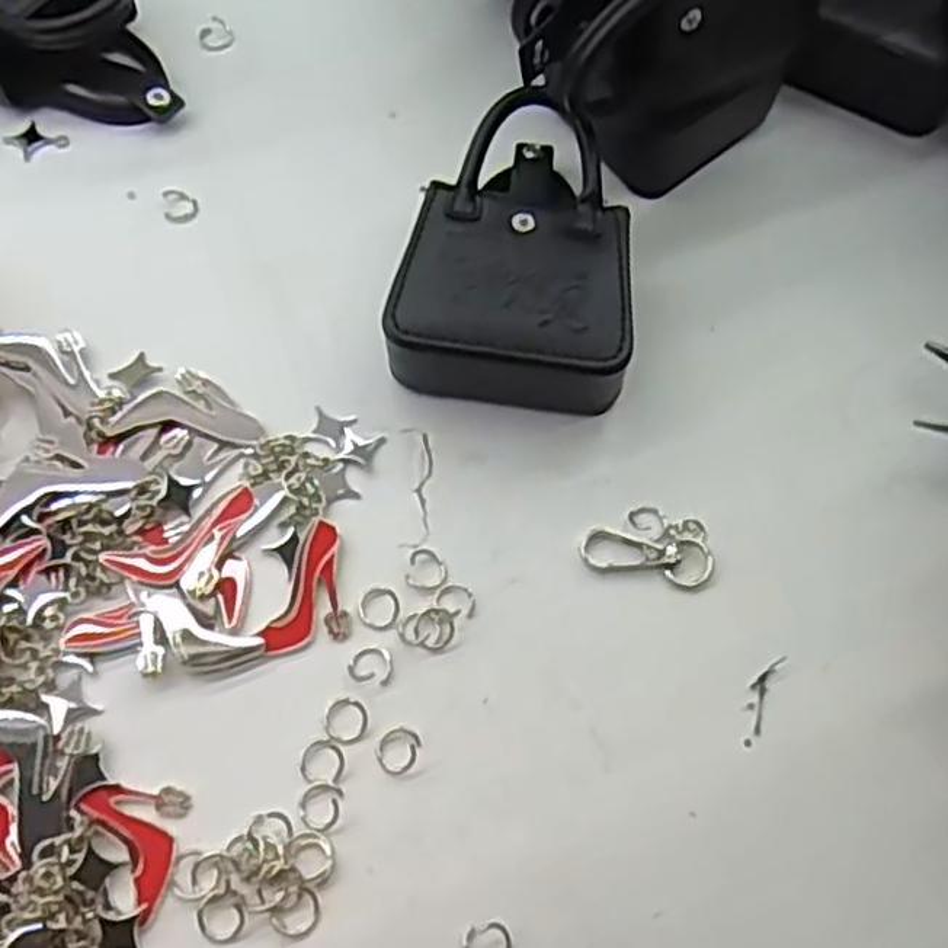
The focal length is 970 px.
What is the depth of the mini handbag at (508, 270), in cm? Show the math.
Opposite edges: (520, 86), (520, 408)
Physical size ≈ 10.7 cm
Apparent size = 408 - 86 = 322 px
Depth = focal length · physical size / apparent size = 970 · 10.7 / 322 = 32.2 cm
